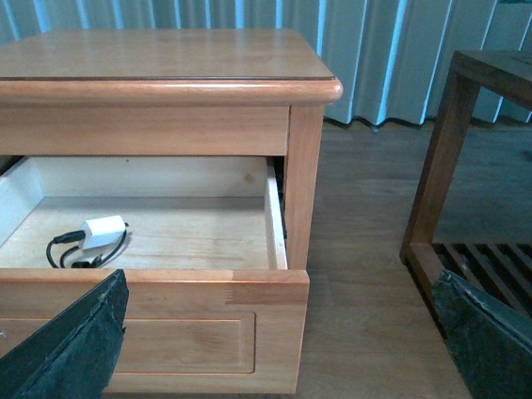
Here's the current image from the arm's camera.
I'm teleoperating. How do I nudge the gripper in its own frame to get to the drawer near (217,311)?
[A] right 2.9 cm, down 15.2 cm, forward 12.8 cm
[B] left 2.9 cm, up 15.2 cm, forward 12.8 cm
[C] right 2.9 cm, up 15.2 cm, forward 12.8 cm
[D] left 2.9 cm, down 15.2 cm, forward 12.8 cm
[D]
